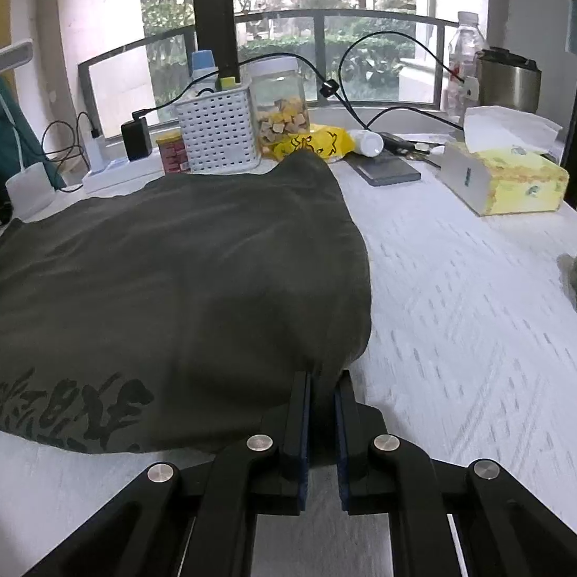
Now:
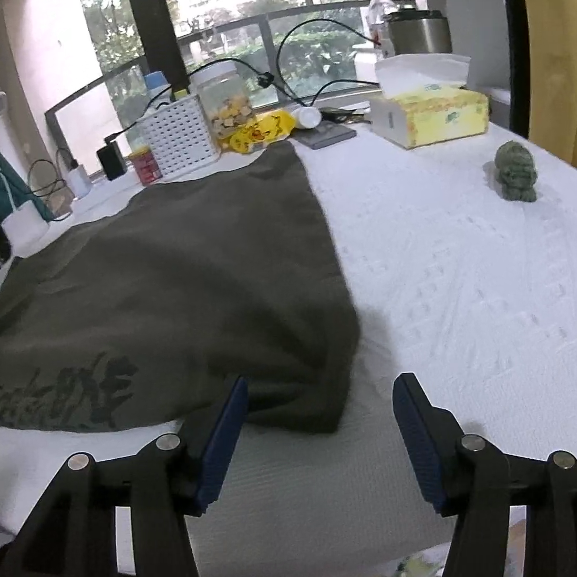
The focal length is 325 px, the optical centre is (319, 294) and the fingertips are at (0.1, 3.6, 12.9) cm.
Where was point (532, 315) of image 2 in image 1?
out of view
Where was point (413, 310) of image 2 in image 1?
[485, 452]
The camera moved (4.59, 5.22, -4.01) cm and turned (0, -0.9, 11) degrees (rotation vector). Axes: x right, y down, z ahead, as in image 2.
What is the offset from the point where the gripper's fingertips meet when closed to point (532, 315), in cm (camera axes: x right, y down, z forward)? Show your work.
Same point in image 1: out of view, so can't triangulate
Depth ≈ 14.4 cm
Right of the camera ≈ 11.2 cm
Down from the camera ≈ 1.1 cm
From the fingertips = (right, down, depth) − fingertips = (11.2, 1.1, 14.4) − (0.1, 3.6, 12.9) = (11.1, -2.5, 1.5) cm
Would closing now pinch that exact spot? no
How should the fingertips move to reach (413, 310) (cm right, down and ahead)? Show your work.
Same point in image 1: (485, 452)
Lens distortion: too large to triangulate
Depth ≈ 16.7 cm
Right of the camera ≈ 5.0 cm
Down from the camera ≈ 0.9 cm
From the fingertips = (right, down, depth) − fingertips = (5.0, 0.9, 16.7) − (0.1, 3.6, 12.9) = (4.9, -2.7, 3.8) cm
Would closing now pinch that exact spot? no
